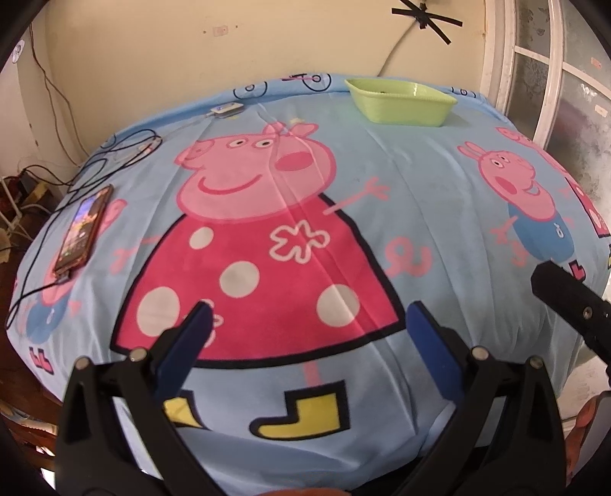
Input: Can you estimate how far the point at (225,111) is from the blue cartoon-pig cloth at (439,198)? No need to be exact.
Output: about 43 cm
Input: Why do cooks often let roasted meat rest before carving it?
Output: Resting helps the meat hold on to its juices when it is cut.
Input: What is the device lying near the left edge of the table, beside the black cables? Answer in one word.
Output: Phone
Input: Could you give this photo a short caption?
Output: Gripper over a cartoon-pig tablecloth
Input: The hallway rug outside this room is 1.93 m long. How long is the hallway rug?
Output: 1.93 m
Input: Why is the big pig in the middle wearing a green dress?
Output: Her dress is red, not green.
